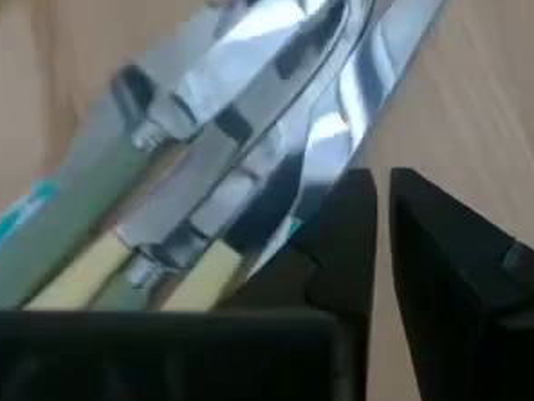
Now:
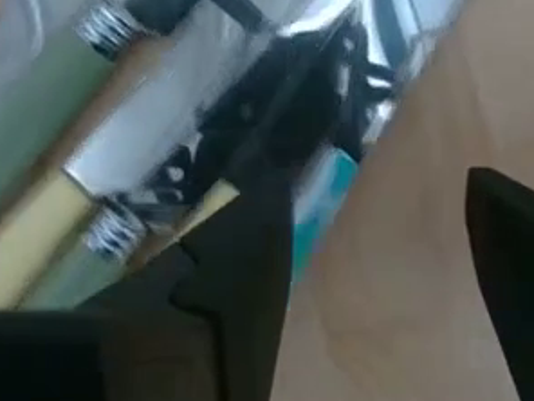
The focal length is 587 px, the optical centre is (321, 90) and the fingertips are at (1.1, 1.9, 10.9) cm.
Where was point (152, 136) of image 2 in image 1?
[177, 206]
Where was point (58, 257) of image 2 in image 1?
[106, 288]
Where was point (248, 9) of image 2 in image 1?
[241, 126]
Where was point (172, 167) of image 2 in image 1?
[186, 229]
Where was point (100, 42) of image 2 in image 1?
[147, 146]
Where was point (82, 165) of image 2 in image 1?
[126, 226]
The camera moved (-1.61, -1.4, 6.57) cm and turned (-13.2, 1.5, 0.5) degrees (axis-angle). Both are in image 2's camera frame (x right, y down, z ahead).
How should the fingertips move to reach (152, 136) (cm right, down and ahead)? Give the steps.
Same point in image 1: (177, 206)
Lens distortion: small
Corrected for the turn = (177, 206) rotated by (13.2, -1.5, -0.5) degrees = (164, 71)
Shift in y = 71 - 136 = -65 px
Pixels from centre = 71 - 90 = -19 px
Depth = (focal length * move down - pixels from centre * move ahead) / shift = (587 * (-1.4) - (-19) * 6.57) / (-65) = (-821.8 - (-124.83)) / (-65) = -696.97 / (-65) = 10.7 cm
Right of the camera = (x - centre x) * depth / focal length = (152 - 321) * 10.7 / 587 = -3.1 cm
Down from the camera = (y - centre y) * depth / focal length = (136 - 90) * 10.7 / 587 = 0.8 cm
Offset = (right, down, depth) - fingertips = (-3.1, 0.8, 10.7) - (1.1, 1.9, 10.9) = (-4.2, -1.1, -0.2) cm
Would closing now pinch that exact spot? maybe
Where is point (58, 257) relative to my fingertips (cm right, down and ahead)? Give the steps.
Same point in image 1: (106, 288)
Lens distortion: small
Corrected for the turn = (106, 288) rotated by (13.2, -1.5, -0.5) degrees = (100, 149)
Shift in y = 149 - 257 = -108 px
Pixels from centre = 149 - 90 = 59 px
Depth = (focal length * move down - pixels from centre * move ahead) / shift = (587 * (-1.4) - 59 * 6.57) / (-108) = (-821.8 - 387.63) / (-108) = -1209.43 / (-108) = 11.2 cm
Right of the camera = (x - centre x) * depth / focal length = (58 - 321) * 11.2 / 587 = -5.0 cm
Down from the camera = (y - centre y) * depth / focal length = (257 - 90) * 11.2 / 587 = 3.2 cm
Offset = (right, down, depth) - fingertips = (-5.0, 3.2, 11.2) - (1.1, 1.9, 10.9) = (-6.1, 1.3, 0.3) cm
Would closing now pinch that exact spot? no
